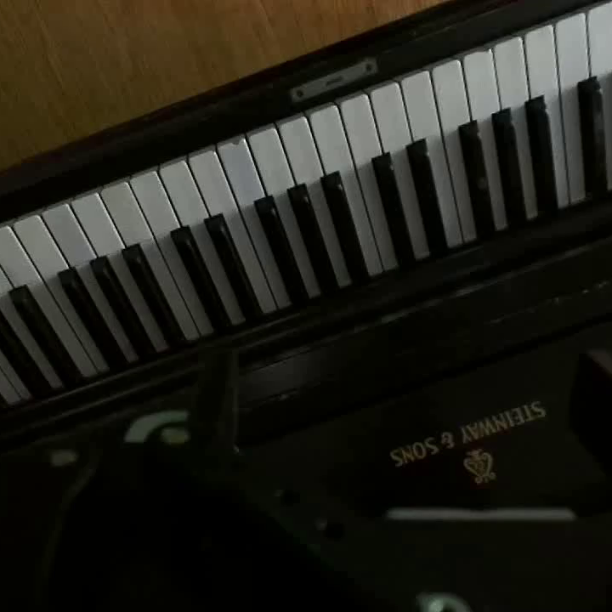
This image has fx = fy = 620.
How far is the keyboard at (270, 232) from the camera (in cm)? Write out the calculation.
Real span ≈ 19.2 cm
Edges: (219, 90), (299, 312)
Span in the image = √((299 − 219)² + (312 − 90)²) = 236 px
Distance from the camera = focal length × real span / span in the image = 620 × 19.2 / 236 = 50.4 cm
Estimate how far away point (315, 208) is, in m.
0.491
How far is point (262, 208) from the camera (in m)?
0.484
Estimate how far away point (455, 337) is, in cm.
50.0
